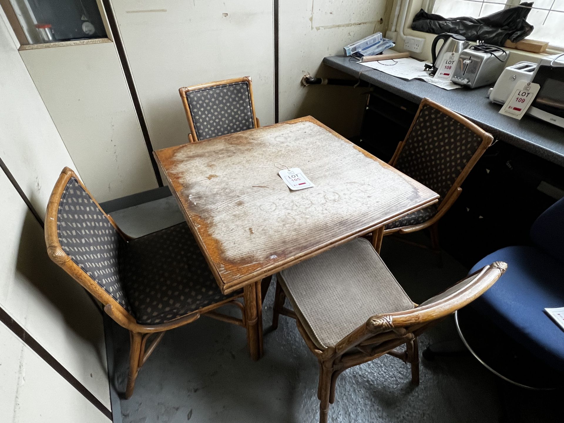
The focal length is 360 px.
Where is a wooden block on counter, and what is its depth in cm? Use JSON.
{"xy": [528, 45], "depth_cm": 165.9}
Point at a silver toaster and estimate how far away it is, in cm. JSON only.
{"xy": [479, 65], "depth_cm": 162.1}
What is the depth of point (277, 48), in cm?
196.8
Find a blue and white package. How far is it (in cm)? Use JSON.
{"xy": [375, 48], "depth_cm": 211.5}
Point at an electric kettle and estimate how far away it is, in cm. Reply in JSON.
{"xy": [446, 48], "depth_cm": 178.7}
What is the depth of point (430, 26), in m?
2.00
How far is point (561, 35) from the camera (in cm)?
163.0
